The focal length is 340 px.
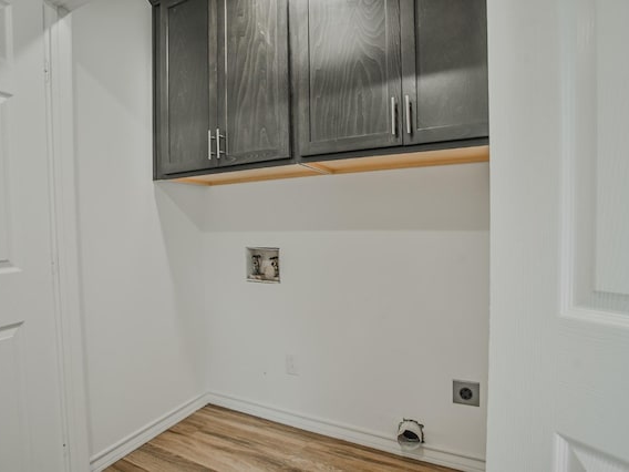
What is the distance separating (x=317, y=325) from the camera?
198 cm

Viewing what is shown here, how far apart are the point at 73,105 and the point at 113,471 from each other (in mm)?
1779

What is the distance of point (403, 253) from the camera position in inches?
69.3

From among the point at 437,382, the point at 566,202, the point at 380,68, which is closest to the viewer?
the point at 566,202

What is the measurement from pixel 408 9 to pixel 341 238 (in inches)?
42.5

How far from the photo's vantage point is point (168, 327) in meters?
2.07

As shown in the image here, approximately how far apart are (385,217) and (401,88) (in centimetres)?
66

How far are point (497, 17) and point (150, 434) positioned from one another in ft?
7.77

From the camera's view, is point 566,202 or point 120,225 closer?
point 566,202

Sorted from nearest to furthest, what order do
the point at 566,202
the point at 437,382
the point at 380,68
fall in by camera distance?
the point at 566,202, the point at 380,68, the point at 437,382

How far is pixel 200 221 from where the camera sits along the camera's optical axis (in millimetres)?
2303

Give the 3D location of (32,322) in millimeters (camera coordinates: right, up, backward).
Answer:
(-1134, -350, -1327)

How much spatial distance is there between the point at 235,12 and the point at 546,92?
1.59 m

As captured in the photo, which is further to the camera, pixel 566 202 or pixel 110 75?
pixel 110 75

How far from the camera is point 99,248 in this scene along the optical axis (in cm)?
167

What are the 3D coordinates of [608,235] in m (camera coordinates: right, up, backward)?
(0.44, 0.00, -0.52)

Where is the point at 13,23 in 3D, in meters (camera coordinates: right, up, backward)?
(-1.15, 0.81, -1.25)

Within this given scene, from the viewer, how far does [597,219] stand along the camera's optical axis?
0.53 meters

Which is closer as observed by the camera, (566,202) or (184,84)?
(566,202)

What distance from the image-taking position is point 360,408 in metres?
1.88

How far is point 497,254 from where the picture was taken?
654 millimetres

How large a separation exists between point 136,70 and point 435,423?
244 centimetres

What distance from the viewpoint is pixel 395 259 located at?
5.83ft
